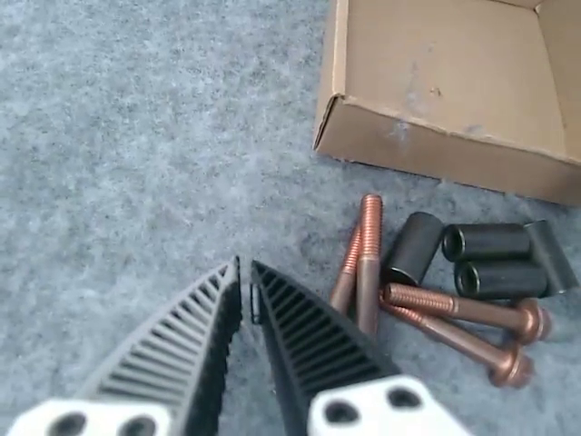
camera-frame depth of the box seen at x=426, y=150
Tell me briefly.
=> Estimated at 0.169 metres.
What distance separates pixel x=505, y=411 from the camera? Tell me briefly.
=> 0.151 metres from the camera.
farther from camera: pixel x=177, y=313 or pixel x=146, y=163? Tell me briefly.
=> Pixel x=146, y=163, by depth.
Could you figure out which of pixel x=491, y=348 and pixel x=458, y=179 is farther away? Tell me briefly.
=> My answer is pixel x=458, y=179.
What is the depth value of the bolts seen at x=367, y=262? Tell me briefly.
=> 0.155 metres, roughly.
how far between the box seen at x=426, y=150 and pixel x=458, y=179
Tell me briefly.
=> My estimate is 0.027 metres.
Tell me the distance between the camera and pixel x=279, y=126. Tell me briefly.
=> It's roughly 0.185 metres from the lens.
